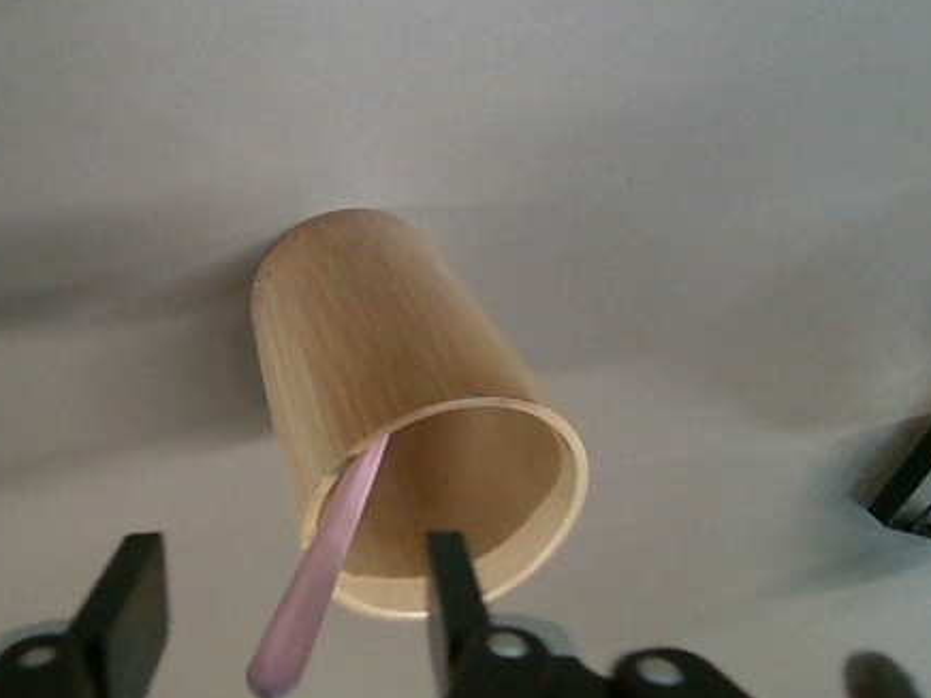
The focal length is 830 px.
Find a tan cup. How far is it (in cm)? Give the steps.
Location: (376, 346)
Edge pixels: (279, 438), (532, 376)
Size in the image = √((532 − 279)² + (438 − 376)²) = 260 px
True size ≈ 7.5 cm
Depth = focal length × true size / size in the image = 830 × 7.5 / 260 = 23.9 cm
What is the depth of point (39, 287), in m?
0.300
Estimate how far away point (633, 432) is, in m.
0.401
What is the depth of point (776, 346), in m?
0.397
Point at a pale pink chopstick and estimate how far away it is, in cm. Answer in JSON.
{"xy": [276, 667], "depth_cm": 12.8}
